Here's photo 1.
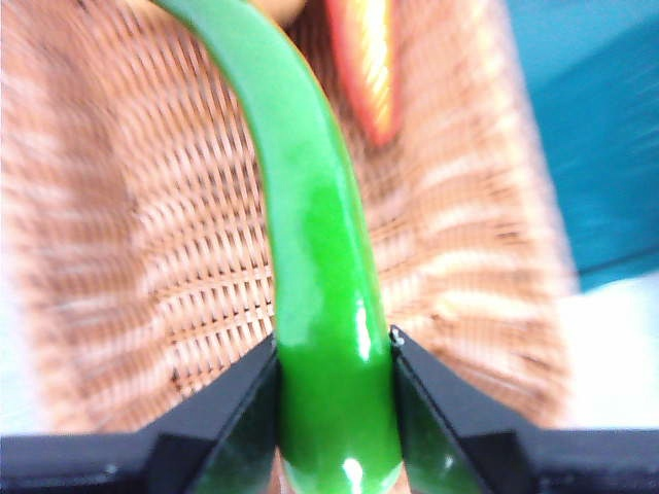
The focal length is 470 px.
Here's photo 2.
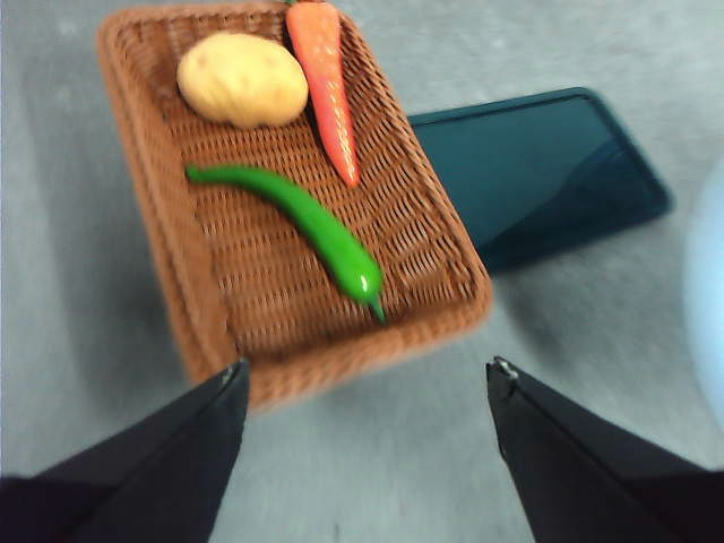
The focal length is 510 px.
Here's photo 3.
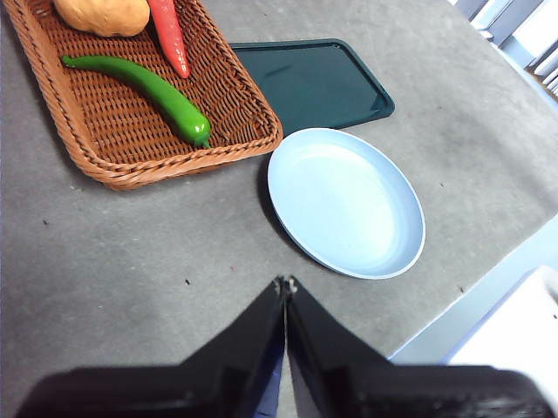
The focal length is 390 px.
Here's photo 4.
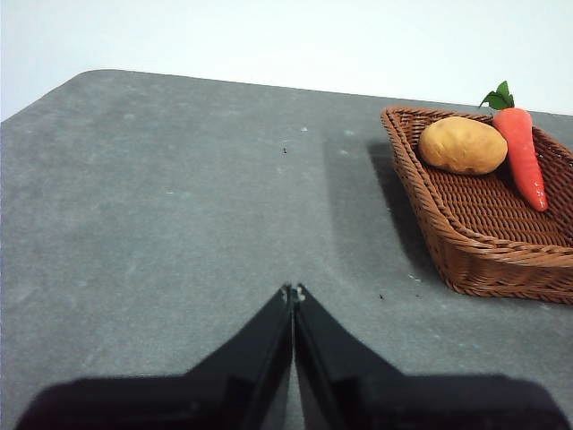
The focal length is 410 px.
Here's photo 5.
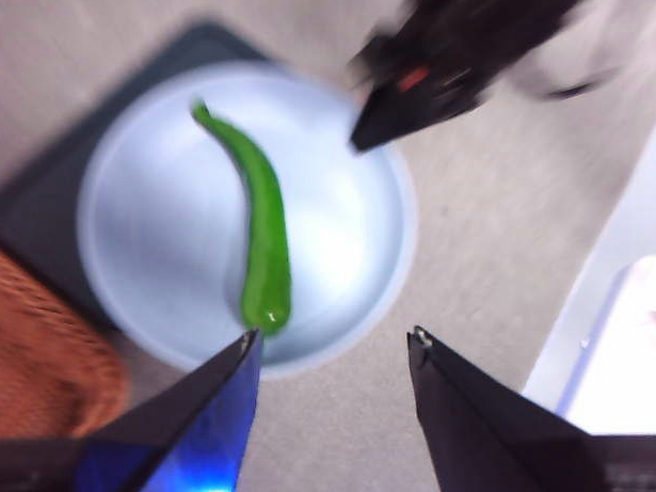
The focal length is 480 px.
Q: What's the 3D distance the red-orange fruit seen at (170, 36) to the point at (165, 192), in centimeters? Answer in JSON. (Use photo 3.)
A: {"estimate_cm": 18.4}
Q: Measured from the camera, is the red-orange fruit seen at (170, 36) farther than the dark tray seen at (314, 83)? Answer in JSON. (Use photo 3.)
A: {"estimate": false}
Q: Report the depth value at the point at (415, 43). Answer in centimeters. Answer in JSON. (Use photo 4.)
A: {"estimate_cm": 70.5}
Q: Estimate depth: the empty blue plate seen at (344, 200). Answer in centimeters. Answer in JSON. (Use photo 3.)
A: {"estimate_cm": 47.0}
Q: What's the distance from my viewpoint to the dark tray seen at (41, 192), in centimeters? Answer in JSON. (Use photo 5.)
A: {"estimate_cm": 39.0}
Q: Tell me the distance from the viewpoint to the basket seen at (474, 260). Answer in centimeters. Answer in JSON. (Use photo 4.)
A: {"estimate_cm": 27.2}
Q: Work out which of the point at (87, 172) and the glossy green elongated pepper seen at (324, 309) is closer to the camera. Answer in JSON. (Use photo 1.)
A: {"estimate": "glossy green elongated pepper seen at (324, 309)"}
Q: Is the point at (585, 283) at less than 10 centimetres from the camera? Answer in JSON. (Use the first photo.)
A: {"estimate": false}
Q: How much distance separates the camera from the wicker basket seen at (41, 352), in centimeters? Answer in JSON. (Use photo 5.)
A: {"estimate_cm": 33.7}
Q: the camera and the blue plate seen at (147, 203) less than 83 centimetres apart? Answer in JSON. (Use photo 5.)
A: {"estimate": true}
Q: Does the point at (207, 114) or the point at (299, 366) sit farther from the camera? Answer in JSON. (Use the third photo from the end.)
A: {"estimate": "point at (207, 114)"}
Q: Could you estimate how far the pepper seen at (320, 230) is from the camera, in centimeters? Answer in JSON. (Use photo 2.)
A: {"estimate_cm": 34.9}
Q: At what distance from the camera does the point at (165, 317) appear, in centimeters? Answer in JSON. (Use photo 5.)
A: {"estimate_cm": 34.1}
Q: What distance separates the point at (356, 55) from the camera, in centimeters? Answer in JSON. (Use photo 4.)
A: {"estimate_cm": 71.2}
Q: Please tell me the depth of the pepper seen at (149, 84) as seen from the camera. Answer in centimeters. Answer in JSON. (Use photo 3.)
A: {"estimate_cm": 39.2}
